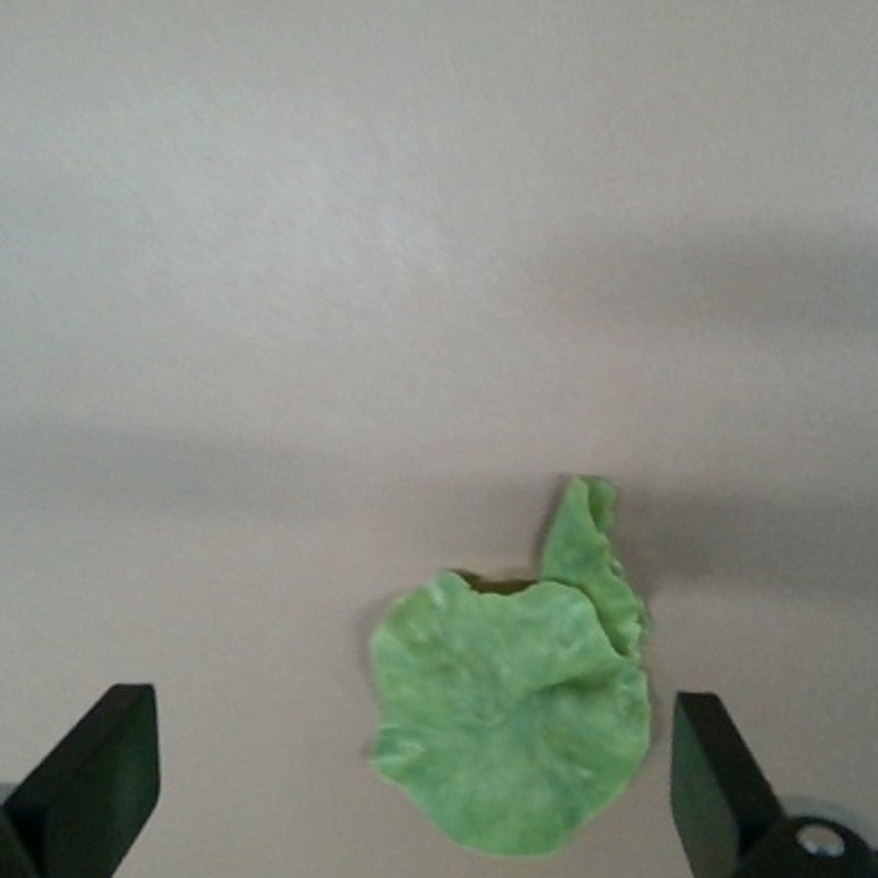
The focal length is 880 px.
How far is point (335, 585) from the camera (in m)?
0.32
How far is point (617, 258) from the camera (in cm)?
29.3
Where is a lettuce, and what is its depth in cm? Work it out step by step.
Position in the image: (515, 721)
Edges: (455, 572), (614, 799)
Span in pixels = √((614 - 455)² + (799 - 572)²) = 277 px
True span ≈ 10.5 cm
Depth = focal length · true span / span in pixels = 880 · 10.5 / 277 = 33.4 cm
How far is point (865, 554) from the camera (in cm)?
30.2
